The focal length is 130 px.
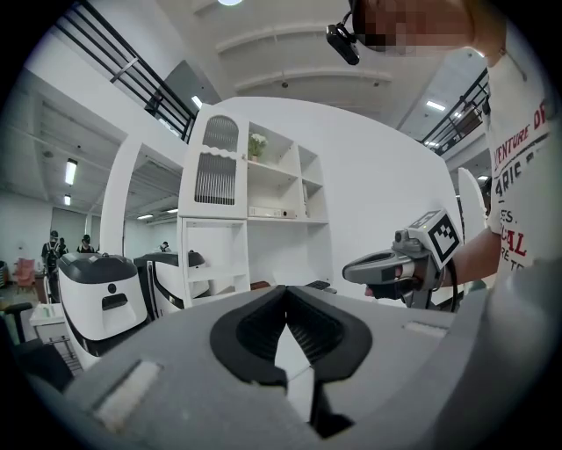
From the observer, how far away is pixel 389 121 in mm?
2938

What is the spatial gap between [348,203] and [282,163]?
0.65 meters

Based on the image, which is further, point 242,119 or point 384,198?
point 384,198

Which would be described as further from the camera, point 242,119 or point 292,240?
point 292,240

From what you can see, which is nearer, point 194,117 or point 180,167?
point 180,167

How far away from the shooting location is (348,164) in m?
1.13

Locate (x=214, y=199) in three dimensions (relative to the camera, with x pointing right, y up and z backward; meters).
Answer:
(-0.297, 0.105, -0.527)

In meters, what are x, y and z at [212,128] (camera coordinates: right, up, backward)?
(-0.362, 0.490, -0.544)

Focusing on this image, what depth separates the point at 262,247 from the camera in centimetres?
101.7

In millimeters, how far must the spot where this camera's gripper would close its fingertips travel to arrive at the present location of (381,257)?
186

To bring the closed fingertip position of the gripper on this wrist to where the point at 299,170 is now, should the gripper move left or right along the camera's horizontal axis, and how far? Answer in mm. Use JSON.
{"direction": "right", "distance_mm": 114}

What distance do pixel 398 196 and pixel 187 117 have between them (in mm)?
3767

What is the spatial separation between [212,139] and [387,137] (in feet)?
6.09

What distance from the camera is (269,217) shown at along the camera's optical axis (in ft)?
2.31

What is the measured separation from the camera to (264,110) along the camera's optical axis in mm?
1458

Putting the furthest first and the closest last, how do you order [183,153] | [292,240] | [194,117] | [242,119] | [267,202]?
1. [194,117]
2. [183,153]
3. [292,240]
4. [267,202]
5. [242,119]

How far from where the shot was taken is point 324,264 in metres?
1.07

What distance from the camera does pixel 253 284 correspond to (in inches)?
31.91

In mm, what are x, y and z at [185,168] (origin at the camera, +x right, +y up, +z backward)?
(-410, 234, -455)

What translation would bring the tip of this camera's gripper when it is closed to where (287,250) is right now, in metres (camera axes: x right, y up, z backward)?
(0.027, -0.174, -1.035)

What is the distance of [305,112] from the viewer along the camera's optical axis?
4.575 ft

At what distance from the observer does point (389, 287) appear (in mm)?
174

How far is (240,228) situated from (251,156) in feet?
1.68

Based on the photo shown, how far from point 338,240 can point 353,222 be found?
7.54 inches

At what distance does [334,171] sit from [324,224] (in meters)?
0.50

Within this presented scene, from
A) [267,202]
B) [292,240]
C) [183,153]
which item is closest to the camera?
[267,202]

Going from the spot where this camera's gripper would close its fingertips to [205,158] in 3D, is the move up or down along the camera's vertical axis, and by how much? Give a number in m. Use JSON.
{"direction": "up", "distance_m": 0.352}
